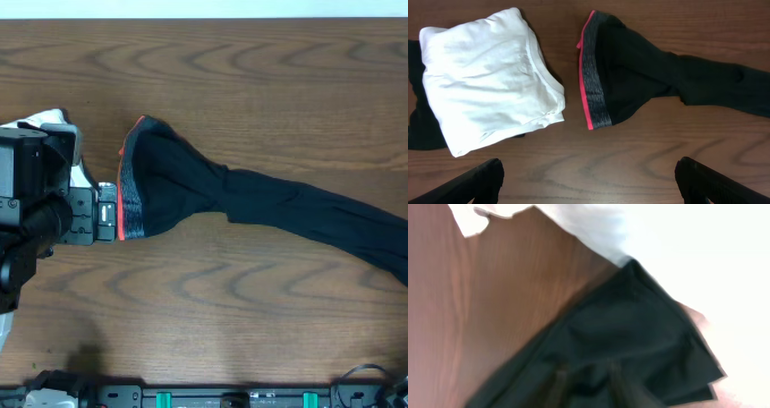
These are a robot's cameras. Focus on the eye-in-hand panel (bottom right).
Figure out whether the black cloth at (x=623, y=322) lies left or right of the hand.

right

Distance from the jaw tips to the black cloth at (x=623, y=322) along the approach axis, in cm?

7.9

